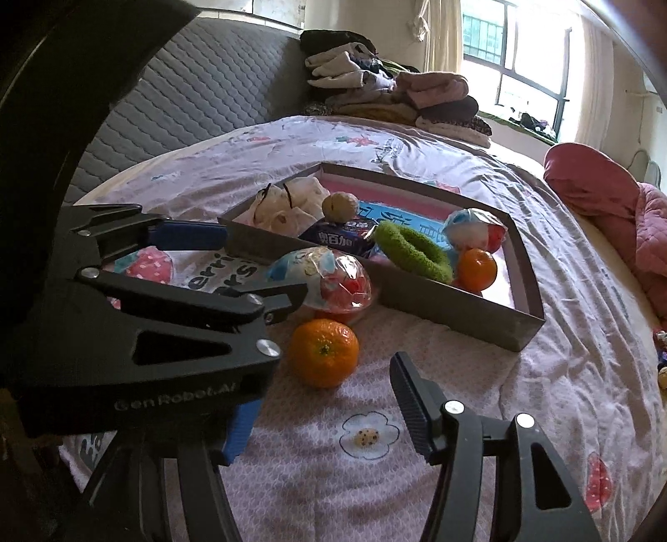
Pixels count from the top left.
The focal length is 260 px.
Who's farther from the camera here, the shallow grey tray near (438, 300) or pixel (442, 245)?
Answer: pixel (442, 245)
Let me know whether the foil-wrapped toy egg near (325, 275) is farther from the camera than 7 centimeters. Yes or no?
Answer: yes
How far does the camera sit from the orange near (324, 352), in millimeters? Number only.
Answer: 130
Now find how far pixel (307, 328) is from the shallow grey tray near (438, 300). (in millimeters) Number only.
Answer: 96
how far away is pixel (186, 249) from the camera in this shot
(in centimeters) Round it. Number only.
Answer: 14
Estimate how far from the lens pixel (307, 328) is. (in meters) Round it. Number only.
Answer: 0.14
